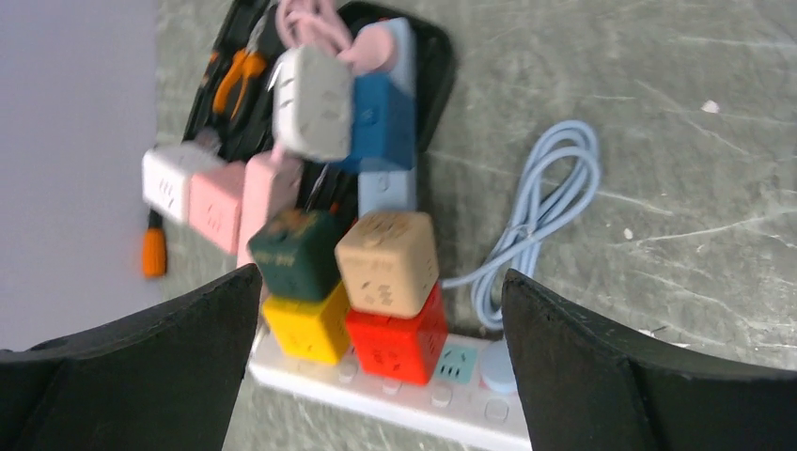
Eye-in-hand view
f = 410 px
Turn the image a quarter turn counterclockwise. Which of the blue cube socket seen at x=382, y=127 or the white power strip seen at x=452, y=409 would then be further left?
The blue cube socket.
To measure how far the white power strip seen at x=452, y=409 is from the gripper, holding the tape's zero end at the gripper, which way would the tape run as seen from the camera, left or right?
Right.
